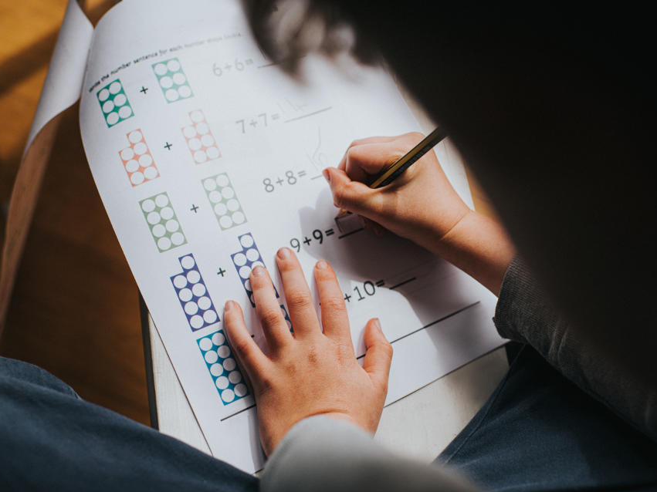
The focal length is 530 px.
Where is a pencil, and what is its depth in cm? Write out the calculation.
Pixel: (404, 162)
Opposite edges: (336, 217), (444, 130)
Apparent size = sqrt((444 - 336)**2 + (217 - 130)**2) = 139 px
True size ~ 9.5 cm
Depth = focal length * true size / apparent size = 530 * 9.5 / 139 = 36.2 cm
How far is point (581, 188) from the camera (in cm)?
15.1
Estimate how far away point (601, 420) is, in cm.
36.6
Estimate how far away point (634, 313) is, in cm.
15.6
